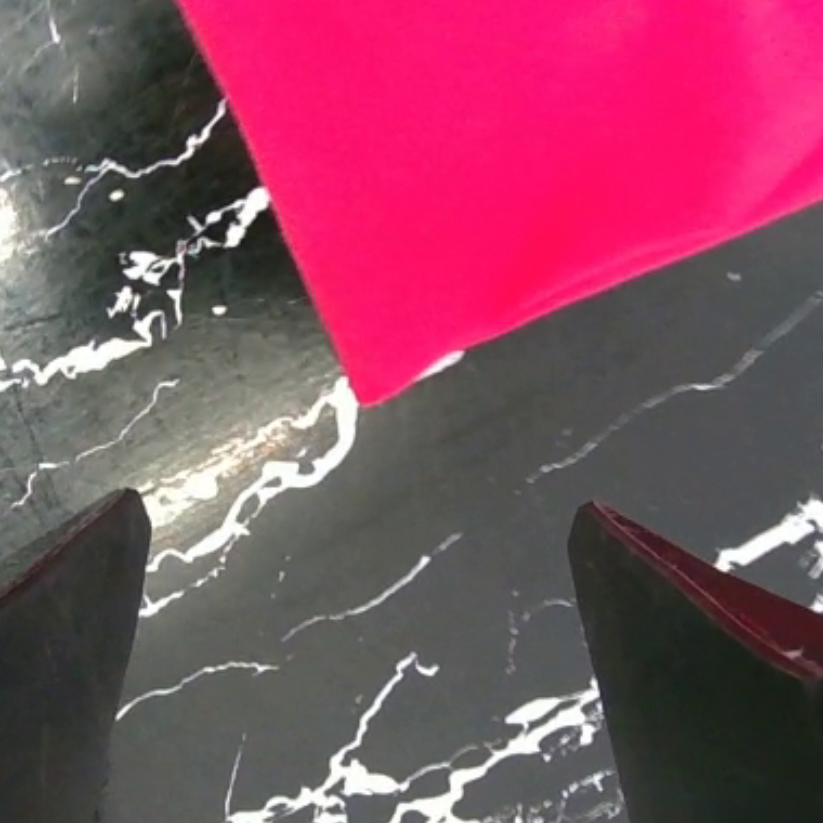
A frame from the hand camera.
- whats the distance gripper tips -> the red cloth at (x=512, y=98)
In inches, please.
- The gap is 3.4 inches.
